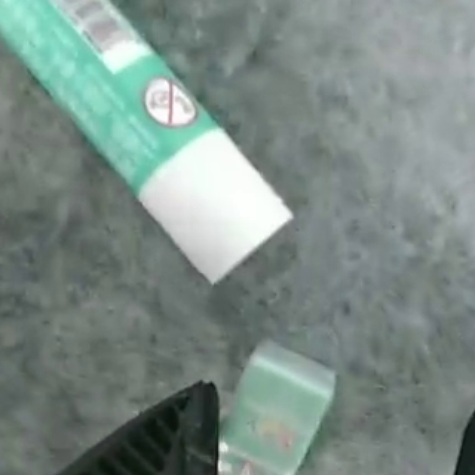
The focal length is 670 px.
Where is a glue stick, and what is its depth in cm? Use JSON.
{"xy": [187, 171], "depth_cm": 12.0}
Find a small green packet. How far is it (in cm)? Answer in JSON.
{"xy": [285, 392], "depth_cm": 12.5}
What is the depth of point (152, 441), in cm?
11.0
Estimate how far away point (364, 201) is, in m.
0.14
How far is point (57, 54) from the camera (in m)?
0.12
